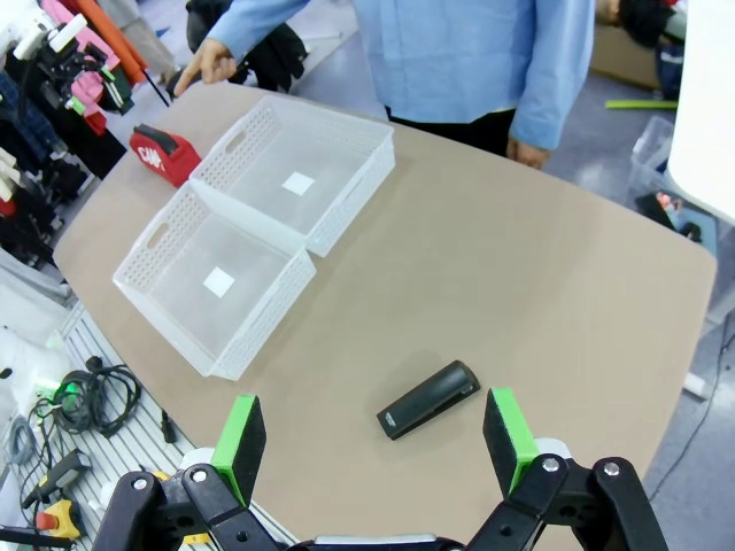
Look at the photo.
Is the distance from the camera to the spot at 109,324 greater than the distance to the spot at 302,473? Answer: Yes.
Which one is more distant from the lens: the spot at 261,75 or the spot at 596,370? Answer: The spot at 261,75.
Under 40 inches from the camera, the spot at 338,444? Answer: Yes.
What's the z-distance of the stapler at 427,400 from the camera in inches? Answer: Approximately 16.7 inches.
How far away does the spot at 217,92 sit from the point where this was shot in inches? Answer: Approximately 35.4 inches.
